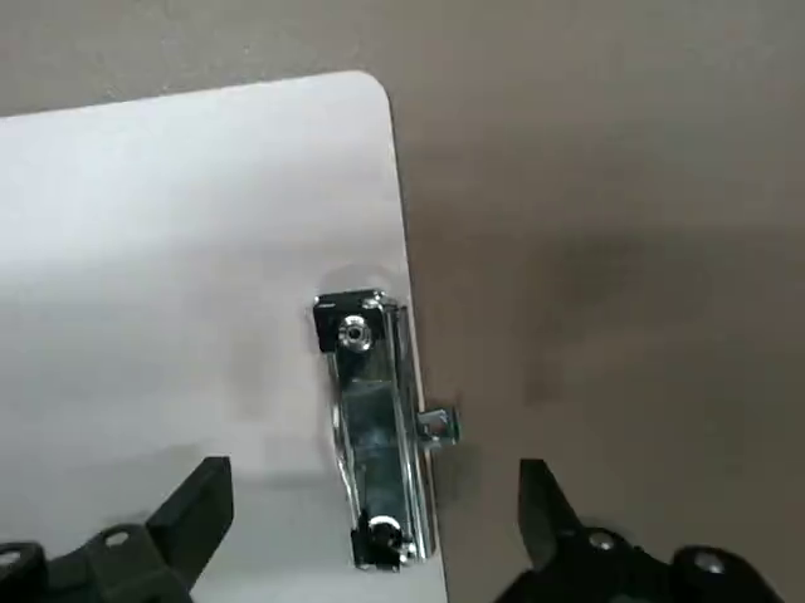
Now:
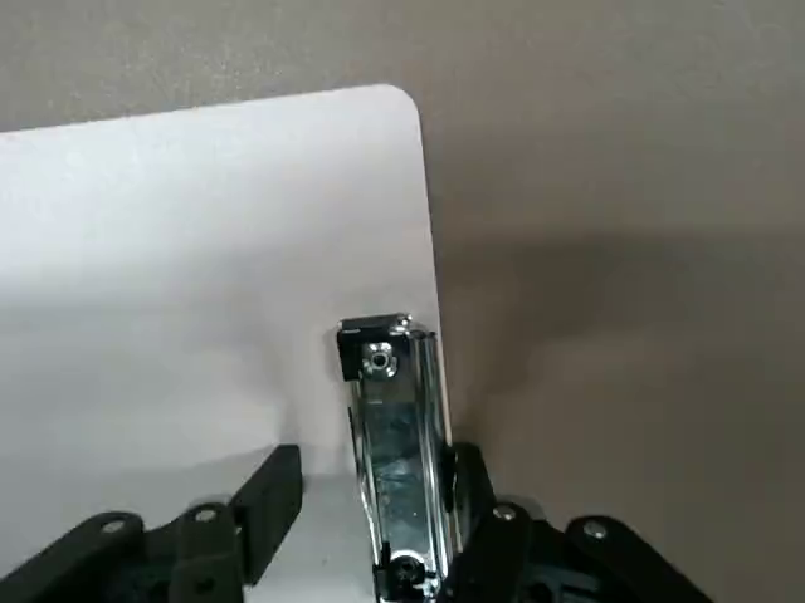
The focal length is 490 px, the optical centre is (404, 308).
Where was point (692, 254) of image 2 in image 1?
[694, 221]
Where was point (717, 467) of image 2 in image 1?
[717, 425]
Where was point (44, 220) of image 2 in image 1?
[87, 190]
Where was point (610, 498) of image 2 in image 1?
[616, 454]
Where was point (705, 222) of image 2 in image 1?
[706, 191]
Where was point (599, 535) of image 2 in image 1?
on the gripper
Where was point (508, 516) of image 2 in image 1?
on the gripper
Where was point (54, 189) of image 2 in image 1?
[97, 161]
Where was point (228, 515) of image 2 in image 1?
on the gripper
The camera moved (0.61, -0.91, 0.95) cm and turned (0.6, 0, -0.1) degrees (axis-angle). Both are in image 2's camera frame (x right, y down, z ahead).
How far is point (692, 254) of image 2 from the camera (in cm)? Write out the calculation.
In image 1: (694, 221)
Lens distortion: small
Without the rotation = (694, 221) rotated by (-0.6, 0, 0.1) degrees = (694, 227)
Parallax in y = 227 - 254 = -27 px
Pixels from centre = 227 - 308 = -81 px
Depth = (focal length * move down - pixels from centre * move ahead) / parallax = (490 * (-0.91) - (-81) * 0.95) / (-27) = (-445.9 - (-76.95)) / (-27) = -368.95 / (-27) = 13.7 cm
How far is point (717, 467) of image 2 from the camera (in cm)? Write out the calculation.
In image 1: (717, 425)
Lens distortion: small
Without the rotation = (717, 425) rotated by (-0.6, 0, 0.1) degrees = (718, 431)
Parallax in y = 431 - 467 = -36 px
Pixels from centre = 431 - 308 = 123 px
Depth = (focal length * move down - pixels from centre * move ahead) / parallax = (490 * (-0.91) - 123 * 0.95) / (-36) = (-445.9 - 116.85) / (-36) = -562.75 / (-36) = 15.6 cm
